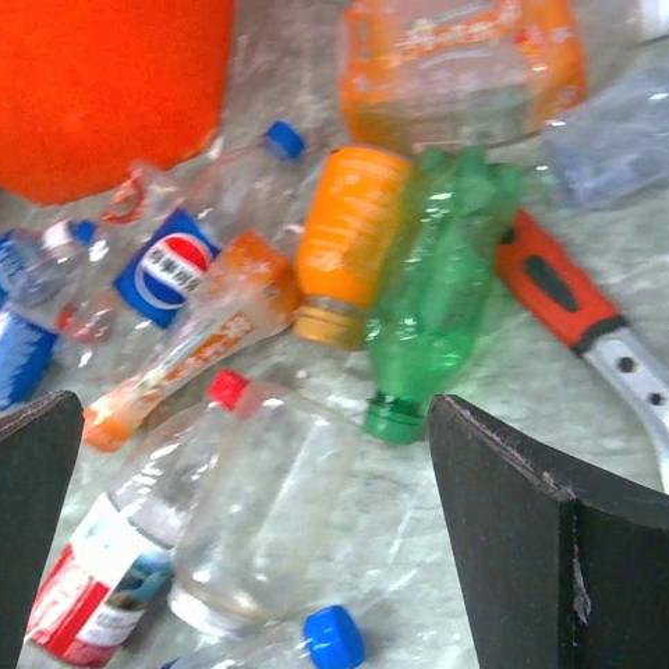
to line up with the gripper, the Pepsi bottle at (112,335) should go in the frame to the right.
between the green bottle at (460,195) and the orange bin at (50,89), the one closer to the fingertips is the green bottle.
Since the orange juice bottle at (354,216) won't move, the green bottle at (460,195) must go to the left in the image to meet it.
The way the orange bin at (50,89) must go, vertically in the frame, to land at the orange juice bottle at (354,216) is down.
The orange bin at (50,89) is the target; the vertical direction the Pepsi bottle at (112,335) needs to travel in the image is up.
